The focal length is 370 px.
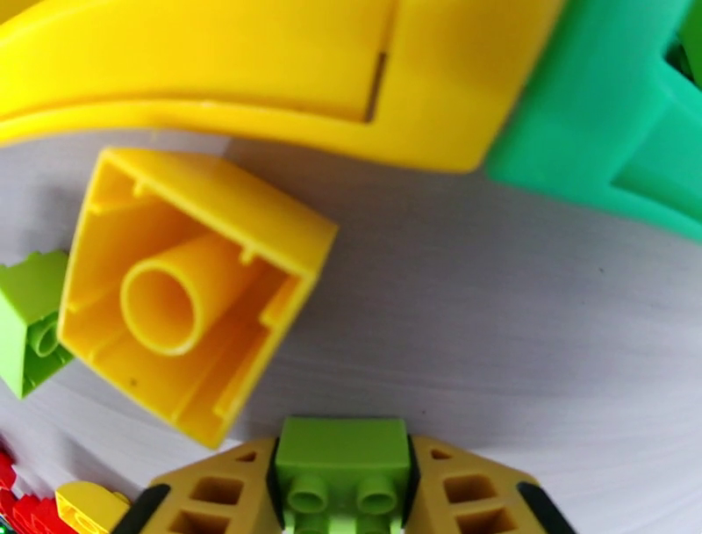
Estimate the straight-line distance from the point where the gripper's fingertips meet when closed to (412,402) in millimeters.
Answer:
20

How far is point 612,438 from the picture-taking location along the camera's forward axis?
0.309 feet

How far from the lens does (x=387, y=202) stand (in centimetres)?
7.9

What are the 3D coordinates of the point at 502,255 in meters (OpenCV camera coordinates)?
(0.035, -0.003, 0.081)

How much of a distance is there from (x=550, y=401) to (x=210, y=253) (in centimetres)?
9.7

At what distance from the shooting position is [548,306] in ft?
0.273

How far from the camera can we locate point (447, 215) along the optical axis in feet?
0.260

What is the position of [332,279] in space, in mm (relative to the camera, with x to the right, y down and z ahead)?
(-4, 2, 84)

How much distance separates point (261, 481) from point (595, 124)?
0.084 metres

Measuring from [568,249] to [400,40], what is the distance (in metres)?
0.070

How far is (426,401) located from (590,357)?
5.0cm

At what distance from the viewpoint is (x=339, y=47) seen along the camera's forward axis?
0.119ft

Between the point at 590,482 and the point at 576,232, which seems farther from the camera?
the point at 590,482

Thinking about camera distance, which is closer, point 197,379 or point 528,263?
point 197,379

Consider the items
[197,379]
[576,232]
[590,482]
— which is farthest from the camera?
[590,482]

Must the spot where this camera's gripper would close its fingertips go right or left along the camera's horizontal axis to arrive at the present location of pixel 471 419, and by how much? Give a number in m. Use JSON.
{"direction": "right", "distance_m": 0.032}

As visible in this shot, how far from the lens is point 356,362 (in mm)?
89

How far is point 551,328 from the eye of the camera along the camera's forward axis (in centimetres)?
8.5

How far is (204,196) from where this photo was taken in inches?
1.71

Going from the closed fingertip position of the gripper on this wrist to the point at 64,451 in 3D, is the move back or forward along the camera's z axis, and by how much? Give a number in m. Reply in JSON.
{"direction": "forward", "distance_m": 0.020}

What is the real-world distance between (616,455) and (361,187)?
0.135 m

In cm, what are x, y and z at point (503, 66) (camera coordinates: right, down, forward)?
(1.7, -2.2, 3.2)

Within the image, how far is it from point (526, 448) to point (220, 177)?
11.1cm

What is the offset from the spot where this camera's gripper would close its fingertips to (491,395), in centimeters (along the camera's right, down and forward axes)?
(3.6, -1.5, 0.0)

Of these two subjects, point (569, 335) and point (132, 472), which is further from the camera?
point (132, 472)

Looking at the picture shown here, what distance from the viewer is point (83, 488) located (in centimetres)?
9.7

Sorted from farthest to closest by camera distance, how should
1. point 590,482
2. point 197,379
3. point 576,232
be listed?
point 590,482
point 576,232
point 197,379
